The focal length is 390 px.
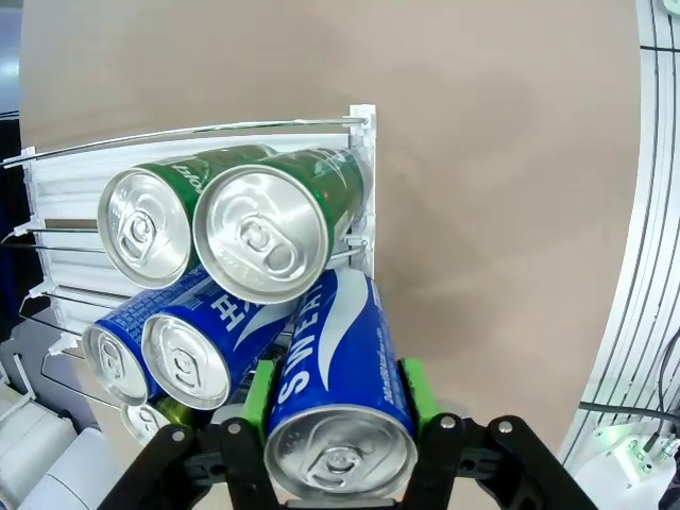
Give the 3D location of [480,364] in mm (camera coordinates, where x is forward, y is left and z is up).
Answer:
(299, -117, -91)

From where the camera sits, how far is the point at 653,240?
35.2 centimetres

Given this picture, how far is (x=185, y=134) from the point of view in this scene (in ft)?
0.89

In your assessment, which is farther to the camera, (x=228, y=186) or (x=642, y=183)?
(x=642, y=183)

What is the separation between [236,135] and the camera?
0.27 metres

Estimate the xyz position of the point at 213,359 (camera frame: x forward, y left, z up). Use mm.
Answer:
(163, 58, -47)

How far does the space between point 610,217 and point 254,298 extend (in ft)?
0.85

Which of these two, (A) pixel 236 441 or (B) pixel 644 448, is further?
(B) pixel 644 448

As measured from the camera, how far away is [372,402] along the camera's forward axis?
4.21 inches

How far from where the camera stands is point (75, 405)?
1.88 m

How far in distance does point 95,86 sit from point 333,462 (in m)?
0.35

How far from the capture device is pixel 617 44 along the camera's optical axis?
0.632 feet

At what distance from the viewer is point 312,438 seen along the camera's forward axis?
0.352 ft

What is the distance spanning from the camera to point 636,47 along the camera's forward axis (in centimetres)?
18.9

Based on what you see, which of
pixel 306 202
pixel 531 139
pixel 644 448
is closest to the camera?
pixel 306 202

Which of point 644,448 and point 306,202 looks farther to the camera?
point 644,448

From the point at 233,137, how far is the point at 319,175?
14.8cm

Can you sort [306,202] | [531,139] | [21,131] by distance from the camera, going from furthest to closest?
[21,131]
[531,139]
[306,202]

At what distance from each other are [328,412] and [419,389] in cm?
3.6

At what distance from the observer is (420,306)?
0.949 ft

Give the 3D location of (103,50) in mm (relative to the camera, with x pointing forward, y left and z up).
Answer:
(256, 211, 183)

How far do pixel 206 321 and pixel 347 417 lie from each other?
90 millimetres

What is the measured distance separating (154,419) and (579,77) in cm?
37.0
